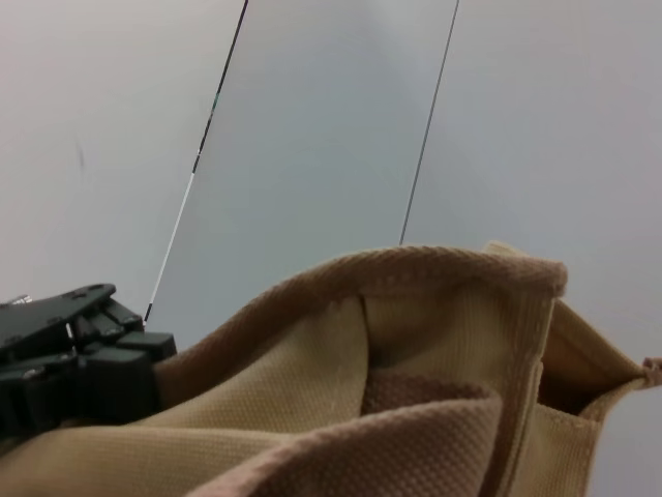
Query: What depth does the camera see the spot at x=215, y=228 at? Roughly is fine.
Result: It's 905 mm away.
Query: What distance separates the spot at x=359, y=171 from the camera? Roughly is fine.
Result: The depth is 772 mm.
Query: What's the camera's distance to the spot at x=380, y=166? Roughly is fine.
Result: Somewhere near 754 mm.
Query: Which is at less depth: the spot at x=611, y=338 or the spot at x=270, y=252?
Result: Closer: the spot at x=611, y=338
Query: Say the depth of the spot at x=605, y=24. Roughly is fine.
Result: 635 mm.
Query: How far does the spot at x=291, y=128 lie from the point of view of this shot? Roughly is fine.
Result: Roughly 874 mm from the viewpoint.
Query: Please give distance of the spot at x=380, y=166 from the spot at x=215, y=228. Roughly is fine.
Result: 282 mm or so.
